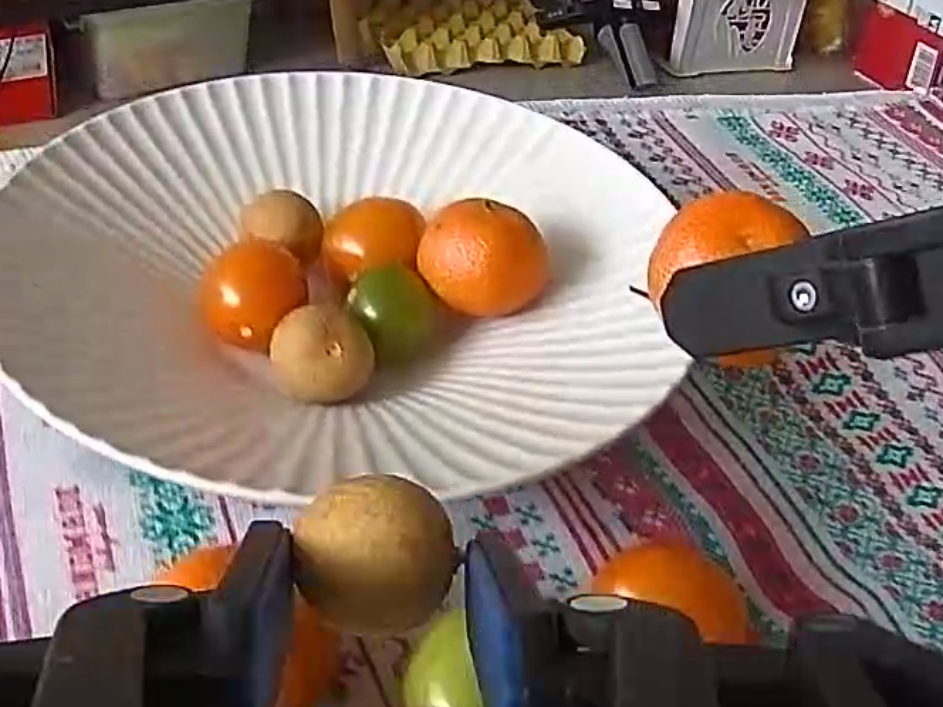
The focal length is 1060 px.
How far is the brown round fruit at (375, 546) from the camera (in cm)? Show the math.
True size ~ 2.3 cm
Endpoints: (367, 476), (387, 637)
Size in pixels = sqrt((387 - 367)**2 + (637 - 476)**2) = 162 px
Distance = focal length * true size / size in pixels = 1060 * 2.3 / 162 = 15.0 cm
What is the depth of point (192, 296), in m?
0.318
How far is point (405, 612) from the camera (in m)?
0.144
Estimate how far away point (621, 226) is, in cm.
32.4
